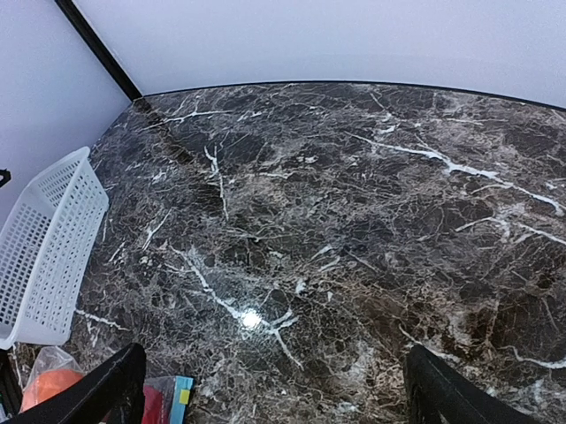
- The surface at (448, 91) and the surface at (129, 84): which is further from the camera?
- The surface at (129, 84)
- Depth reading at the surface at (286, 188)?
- 359 mm
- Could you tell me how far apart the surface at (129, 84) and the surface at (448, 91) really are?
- 850 mm
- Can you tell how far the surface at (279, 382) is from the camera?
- 235 mm
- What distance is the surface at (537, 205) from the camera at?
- 226 mm
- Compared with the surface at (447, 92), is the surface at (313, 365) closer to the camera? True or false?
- True
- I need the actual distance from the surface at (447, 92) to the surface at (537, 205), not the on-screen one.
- 208 mm
